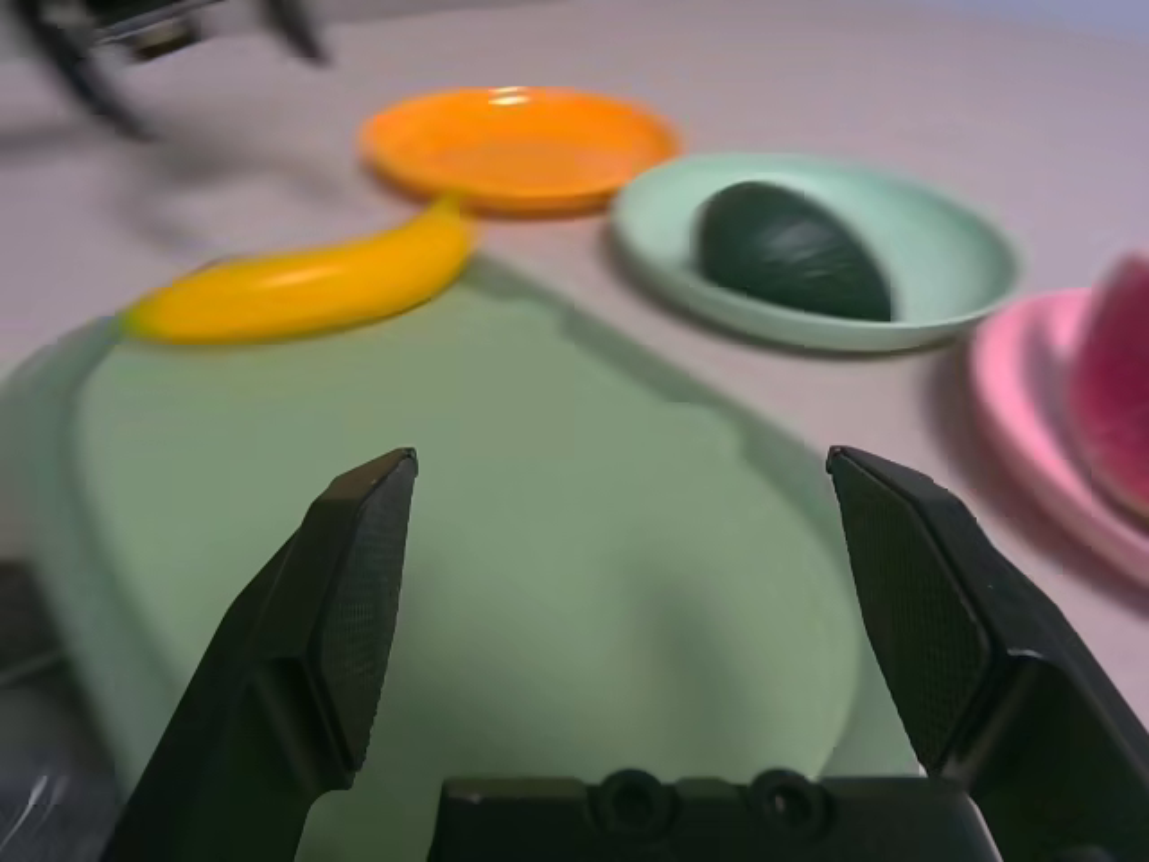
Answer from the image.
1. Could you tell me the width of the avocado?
The avocado: about 1.8 in.
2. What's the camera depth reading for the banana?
11.4 in from the camera.
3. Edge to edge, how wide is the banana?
It's about 1.3 in across.
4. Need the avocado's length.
Probably 3.1 in.
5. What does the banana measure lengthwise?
I'd guess 5.6 in.
